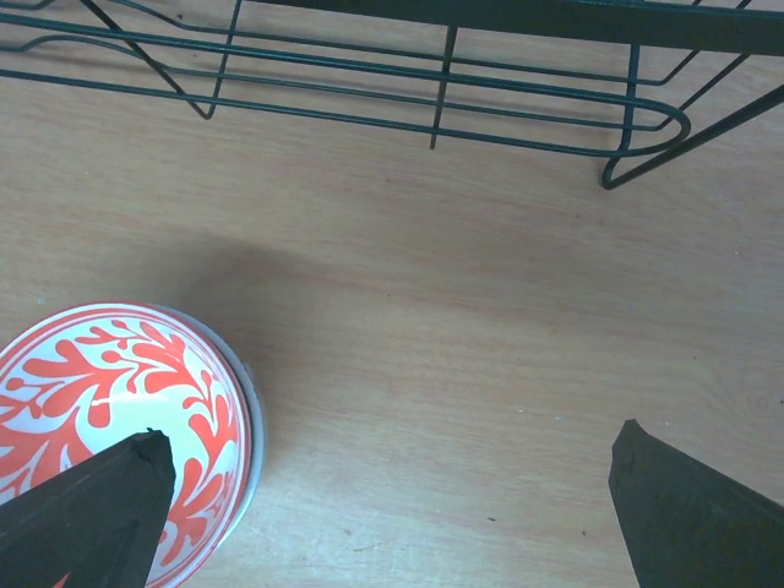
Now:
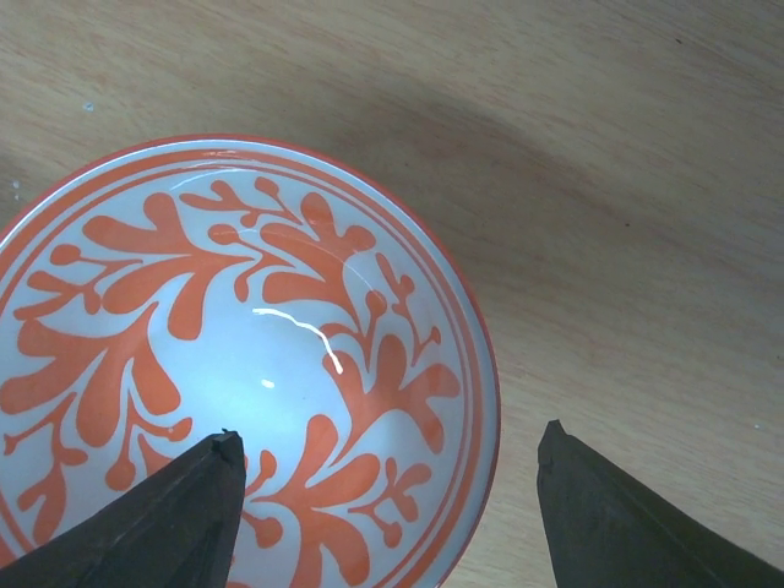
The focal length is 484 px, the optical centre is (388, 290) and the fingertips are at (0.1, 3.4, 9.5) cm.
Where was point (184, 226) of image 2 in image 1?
[84, 356]
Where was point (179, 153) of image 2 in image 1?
[67, 317]
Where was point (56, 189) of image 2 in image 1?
[6, 349]
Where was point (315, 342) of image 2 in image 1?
[182, 412]
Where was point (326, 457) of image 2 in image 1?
[196, 483]
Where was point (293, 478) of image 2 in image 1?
[176, 502]
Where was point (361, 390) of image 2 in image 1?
[212, 434]
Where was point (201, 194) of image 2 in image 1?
[87, 335]
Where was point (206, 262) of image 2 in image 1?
[105, 376]
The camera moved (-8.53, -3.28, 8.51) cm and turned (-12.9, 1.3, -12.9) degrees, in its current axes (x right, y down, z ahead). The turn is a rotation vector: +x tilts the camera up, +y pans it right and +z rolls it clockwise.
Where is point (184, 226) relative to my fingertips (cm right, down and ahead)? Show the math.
Match in image 1: (84, 356)
Lens distortion: small
Without the rotation = (84, 356) rotated by (12.9, -1.3, 12.9) degrees = (70, 175)
Parallax in x = 70 − 184 = -114 px
Pixels from centre = 70 − 388 = -318 px
Depth = (focal length × move right − pixels from centre × move ahead) / parallax = (484 × (-8.53) − (-318) × 8.51) / (-114) = (-4128.52 − (-2706.18)) / (-114) = -1422.34 / (-114) = 12.5 cm
Right of the camera = (x − centre x) × depth / focal length = (184 − 388) × 12.5 / 484 = -5.3 cm
Down from the camera = (y − centre y) × depth / focal length = (226 − 290) × 12.5 / 484 = -1.7 cm
From the fingertips = (right, down, depth) − fingertips = (-5.3, -1.7, 12.5) − (0.1, 3.4, 9.5) = (-5.4, -5.1, 3.0) cm
Between the fingers? no
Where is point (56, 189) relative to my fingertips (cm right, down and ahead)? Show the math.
Match in image 1: (6, 349)
Lens distortion: too large to triangulate
Depth by eye ≈ 9.5 cm
Right of the camera = (x − centre x) × depth / focal length = (56 − 388) × 9.5 / 484 = -6.5 cm
Down from the camera = (y − centre y) × depth / focal length = (189 − 290) × 9.5 / 484 = -2.0 cm
From the fingertips = (right, down, depth) − fingertips = (-6.5, -2.0, 9.5) − (0.1, 3.4, 9.5) = (-6.6, -5.4, 0.0) cm
Between the fingers? no
